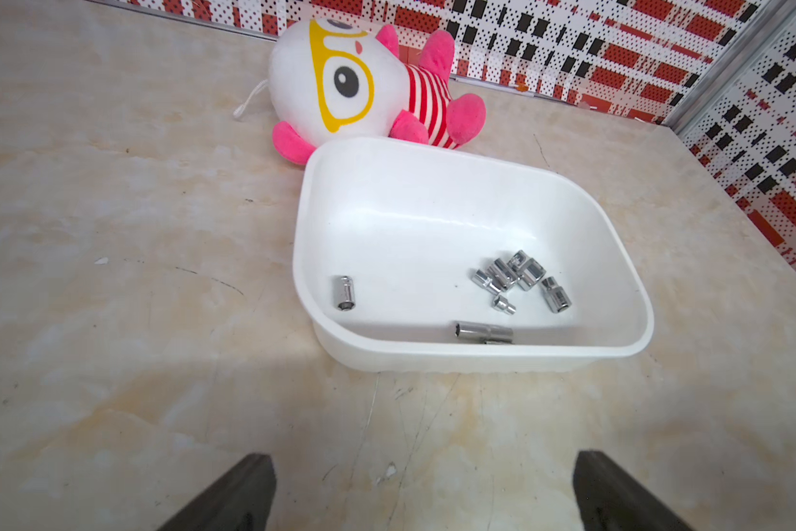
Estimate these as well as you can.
If this photo were rotated a quarter turn counterclockwise, would the plush doll end up below or above the shiny steel socket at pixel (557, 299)?
Below.

To shift a zoomed-in viewing window from the shiny steel socket over to the plush doll, would the window move left or right?
Left.

Reading the image line by line, starting at the top like a page of text, which of the plush doll or the shiny steel socket comes earlier?
The plush doll.

Once the picture is rotated 180 degrees, which would have the larger top-origin y pixel value, the plush doll or the shiny steel socket?
The plush doll.

